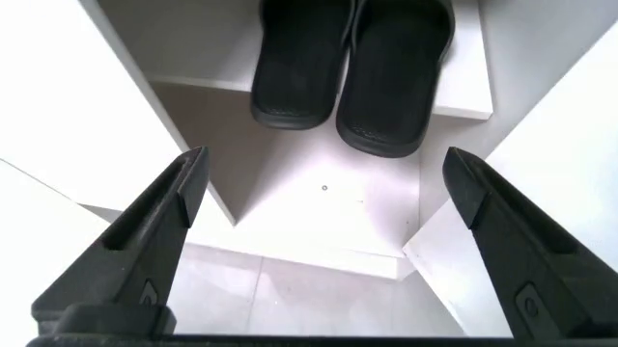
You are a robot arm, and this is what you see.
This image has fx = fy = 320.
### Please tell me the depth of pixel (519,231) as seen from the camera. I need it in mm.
Roughly 82 millimetres.

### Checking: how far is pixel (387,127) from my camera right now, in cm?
Roughly 24.1 centimetres.

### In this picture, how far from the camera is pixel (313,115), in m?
Roughly 0.242 metres.

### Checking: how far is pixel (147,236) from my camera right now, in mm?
Roughly 78 millimetres.

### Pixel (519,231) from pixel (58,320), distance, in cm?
Roughly 10.6 centimetres.

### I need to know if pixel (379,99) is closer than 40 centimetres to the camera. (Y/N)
Y.

